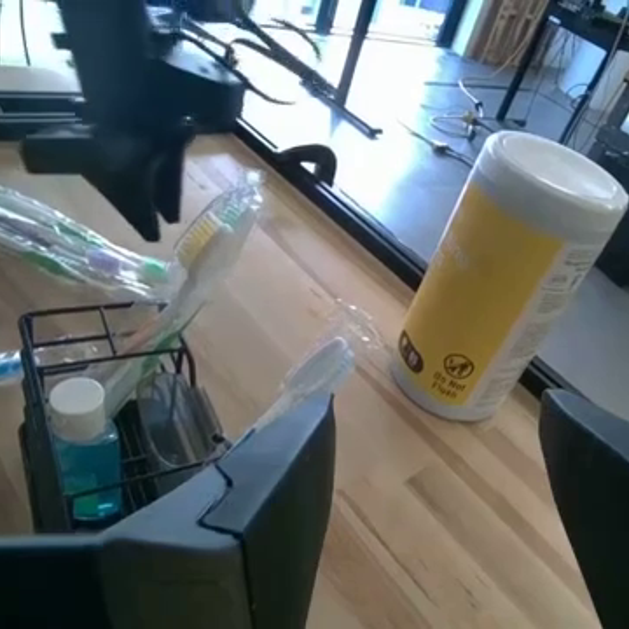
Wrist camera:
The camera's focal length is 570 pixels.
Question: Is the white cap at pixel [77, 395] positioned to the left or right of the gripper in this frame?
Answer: left

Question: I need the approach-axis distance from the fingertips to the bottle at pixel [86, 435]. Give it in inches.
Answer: around 4.9 in

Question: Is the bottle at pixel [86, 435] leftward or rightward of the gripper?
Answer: left

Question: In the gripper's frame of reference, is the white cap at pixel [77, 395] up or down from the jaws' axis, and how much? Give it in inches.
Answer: down by 2.7 in

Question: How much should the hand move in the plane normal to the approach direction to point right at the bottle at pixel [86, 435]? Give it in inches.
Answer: left by 6.0 in, then down by 3.4 in

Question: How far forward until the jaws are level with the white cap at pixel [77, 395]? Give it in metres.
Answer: around 0.126 m

